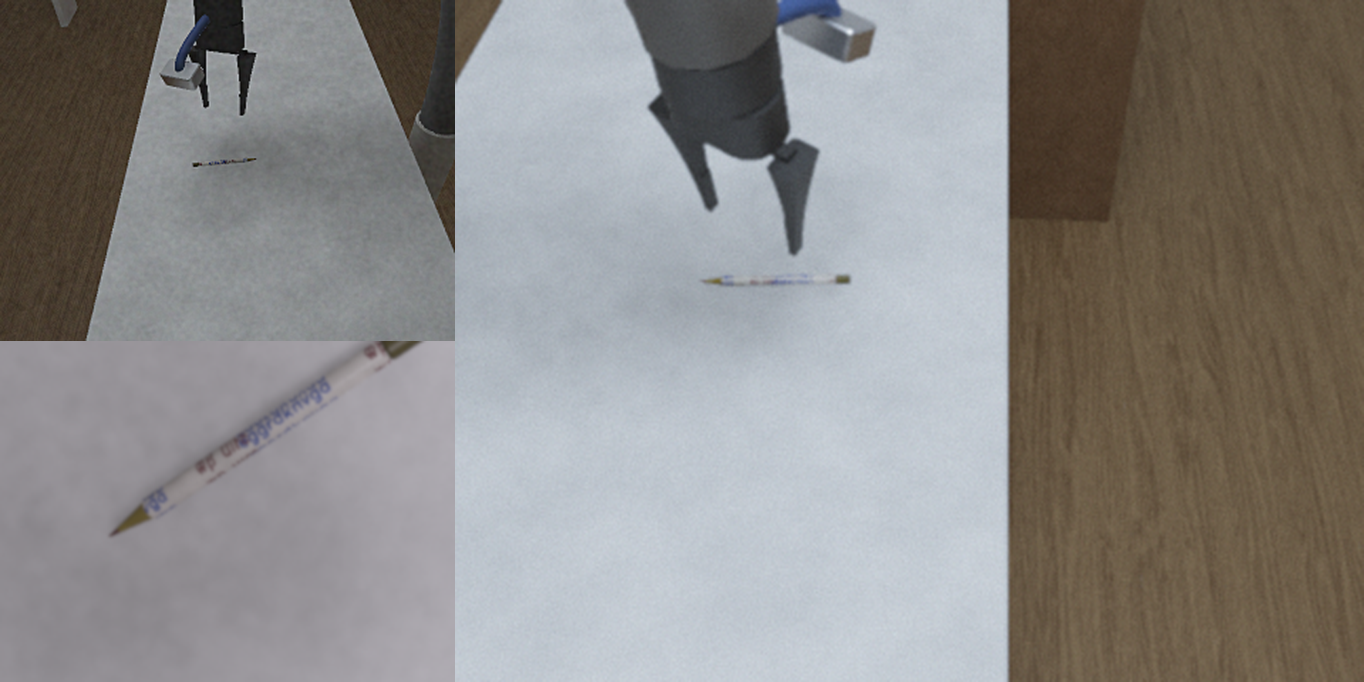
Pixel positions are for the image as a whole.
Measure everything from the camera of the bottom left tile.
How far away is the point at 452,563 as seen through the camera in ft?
0.66

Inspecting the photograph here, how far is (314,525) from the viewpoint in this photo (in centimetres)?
20.5

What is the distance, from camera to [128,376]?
0.20 m

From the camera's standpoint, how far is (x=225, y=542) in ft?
0.70

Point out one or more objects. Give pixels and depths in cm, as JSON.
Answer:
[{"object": "pen", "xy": [278, 421], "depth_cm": 18.8}]

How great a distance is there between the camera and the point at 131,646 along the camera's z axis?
232 mm

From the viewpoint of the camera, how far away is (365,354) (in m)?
0.18

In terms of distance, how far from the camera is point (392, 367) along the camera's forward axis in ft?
0.61
